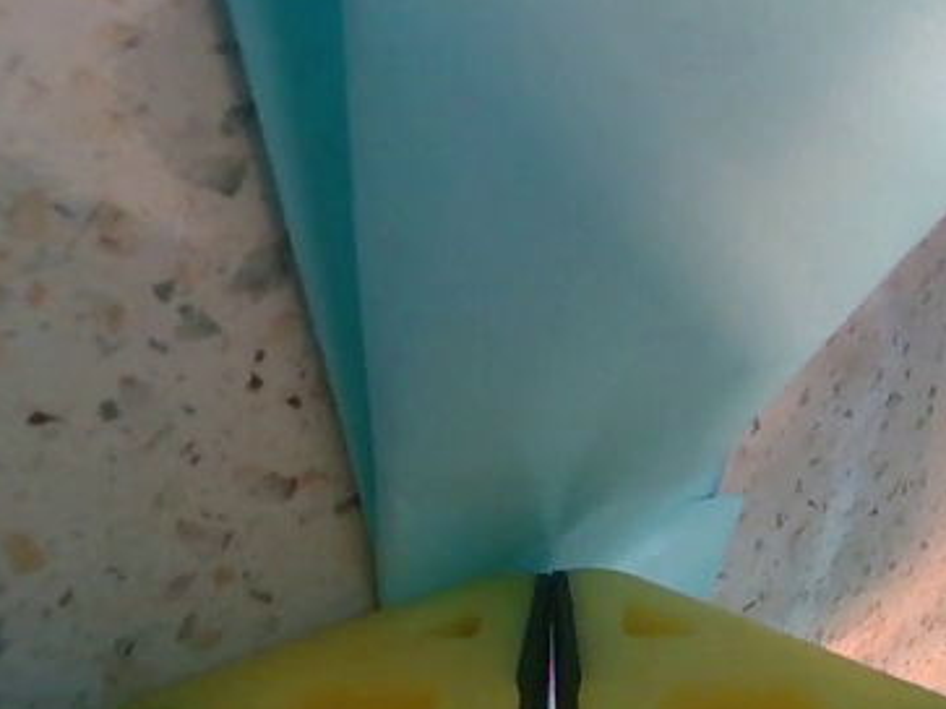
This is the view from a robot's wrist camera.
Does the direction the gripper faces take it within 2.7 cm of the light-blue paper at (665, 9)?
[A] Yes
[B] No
[B]
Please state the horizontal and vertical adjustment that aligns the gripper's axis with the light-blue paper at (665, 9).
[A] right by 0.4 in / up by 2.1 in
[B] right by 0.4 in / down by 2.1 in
[A]
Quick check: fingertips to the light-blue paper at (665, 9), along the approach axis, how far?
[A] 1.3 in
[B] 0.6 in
[B]
